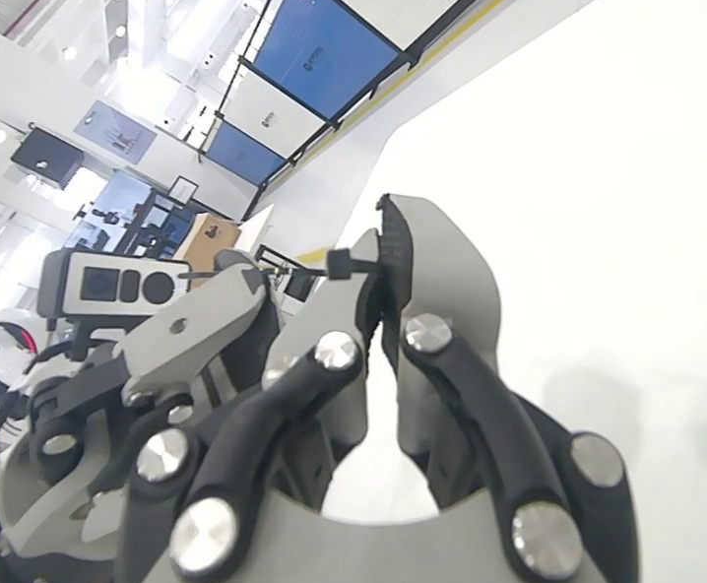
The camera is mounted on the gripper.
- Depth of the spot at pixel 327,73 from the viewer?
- Roughly 3.05m.
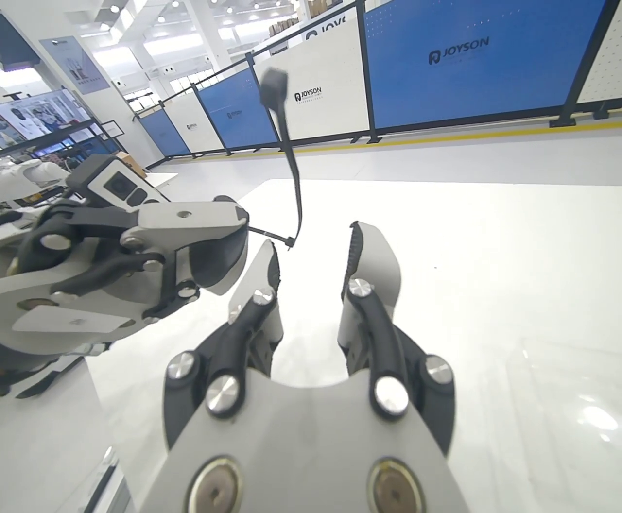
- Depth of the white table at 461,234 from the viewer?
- Roughly 0.32m.
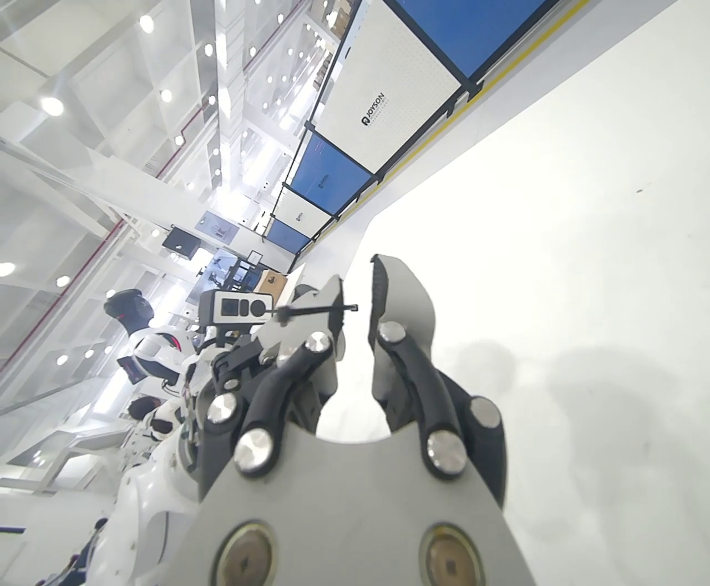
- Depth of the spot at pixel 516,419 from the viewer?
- Roughly 0.19m.
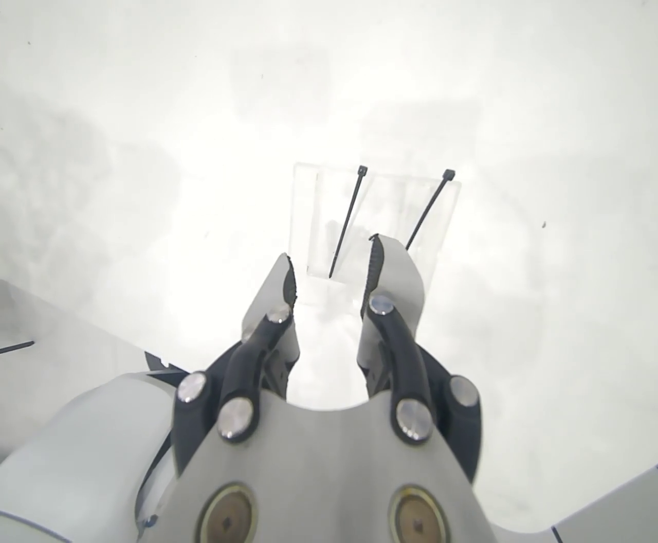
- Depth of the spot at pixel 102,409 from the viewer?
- Roughly 0.36m.
